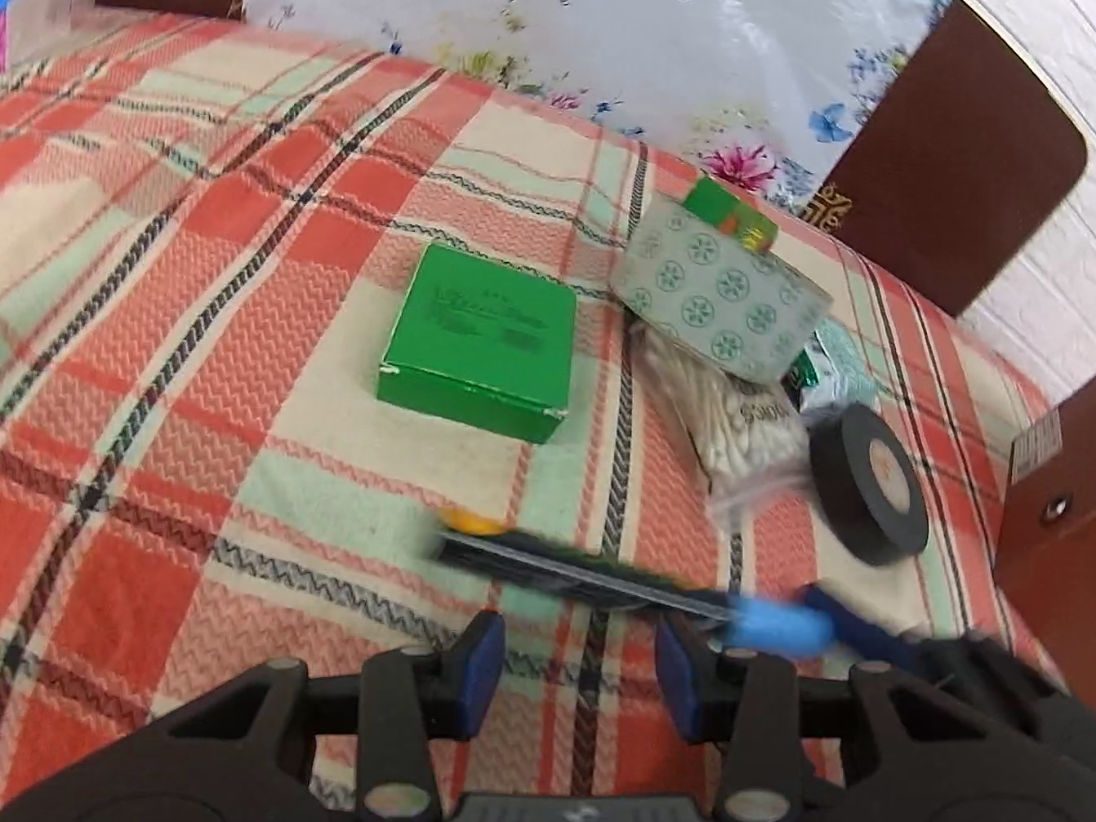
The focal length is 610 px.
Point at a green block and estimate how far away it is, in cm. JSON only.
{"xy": [478, 350], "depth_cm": 18.0}
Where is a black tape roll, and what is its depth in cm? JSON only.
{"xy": [869, 490], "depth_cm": 22.5}
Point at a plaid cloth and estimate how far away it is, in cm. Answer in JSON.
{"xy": [188, 221], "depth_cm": 17.9}
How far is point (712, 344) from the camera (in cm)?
21.3
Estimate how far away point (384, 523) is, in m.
0.159
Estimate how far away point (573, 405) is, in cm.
20.9
